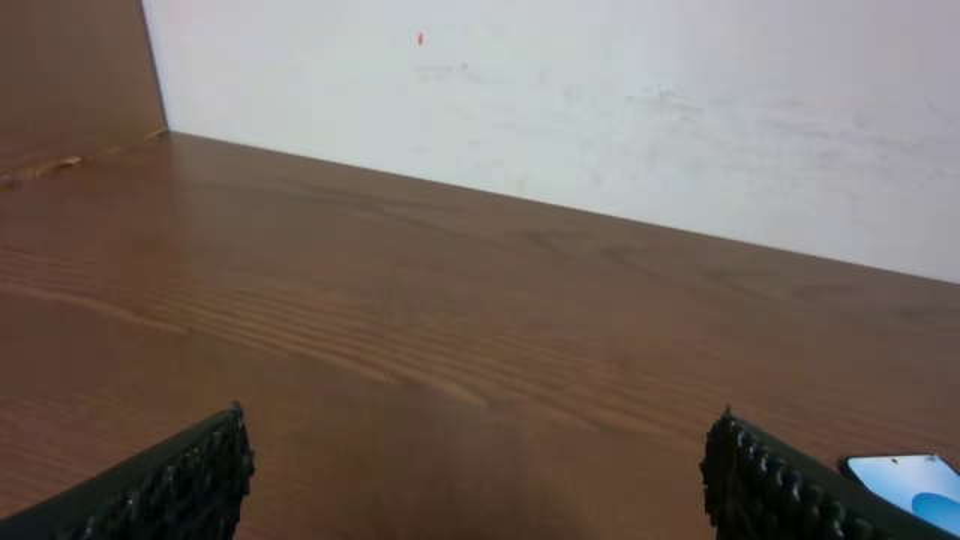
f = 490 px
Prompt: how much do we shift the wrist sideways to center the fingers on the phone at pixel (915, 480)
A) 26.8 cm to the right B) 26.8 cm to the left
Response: A) 26.8 cm to the right

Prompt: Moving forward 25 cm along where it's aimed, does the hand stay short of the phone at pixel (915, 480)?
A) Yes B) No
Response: B) No

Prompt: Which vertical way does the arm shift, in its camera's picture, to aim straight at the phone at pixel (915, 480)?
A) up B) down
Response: B) down

